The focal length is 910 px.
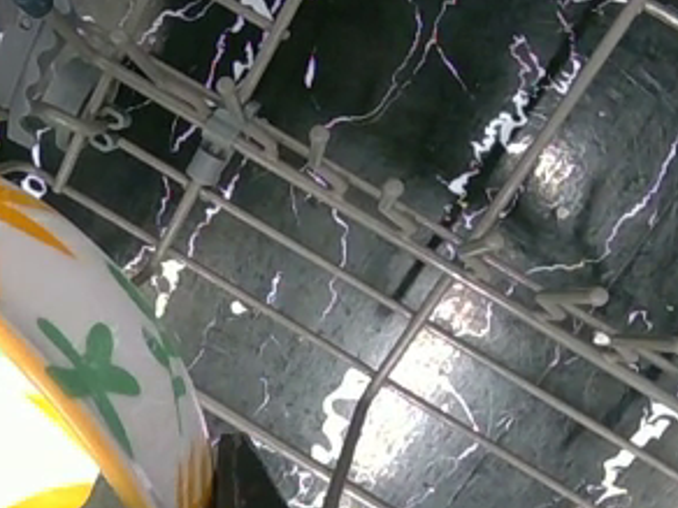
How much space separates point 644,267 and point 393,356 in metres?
0.094

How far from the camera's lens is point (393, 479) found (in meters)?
0.372

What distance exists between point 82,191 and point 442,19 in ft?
0.498

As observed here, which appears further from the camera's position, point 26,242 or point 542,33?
point 542,33

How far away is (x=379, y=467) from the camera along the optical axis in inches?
14.63

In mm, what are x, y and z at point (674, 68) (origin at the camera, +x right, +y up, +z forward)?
(108, 60, 322)

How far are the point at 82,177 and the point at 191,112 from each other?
0.184 feet

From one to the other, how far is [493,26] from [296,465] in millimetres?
186

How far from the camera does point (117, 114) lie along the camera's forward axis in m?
0.350

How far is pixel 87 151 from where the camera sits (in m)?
0.358

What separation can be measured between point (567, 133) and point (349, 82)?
0.254 feet

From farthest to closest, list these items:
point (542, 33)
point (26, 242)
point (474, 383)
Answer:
1. point (474, 383)
2. point (542, 33)
3. point (26, 242)

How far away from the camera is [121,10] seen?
342 millimetres

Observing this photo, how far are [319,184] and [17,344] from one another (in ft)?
0.855

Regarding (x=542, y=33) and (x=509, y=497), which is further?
(x=509, y=497)

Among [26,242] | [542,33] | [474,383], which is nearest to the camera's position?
[26,242]

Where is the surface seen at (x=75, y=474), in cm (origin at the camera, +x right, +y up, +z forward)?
(-4.6, -3.8, 15.2)

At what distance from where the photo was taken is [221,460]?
0.411 ft

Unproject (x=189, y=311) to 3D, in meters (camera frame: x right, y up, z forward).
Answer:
(-0.061, -0.024, 0.367)

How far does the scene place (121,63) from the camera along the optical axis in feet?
1.139

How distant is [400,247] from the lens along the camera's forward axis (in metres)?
0.348

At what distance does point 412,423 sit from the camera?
365 mm

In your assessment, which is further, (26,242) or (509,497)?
(509,497)
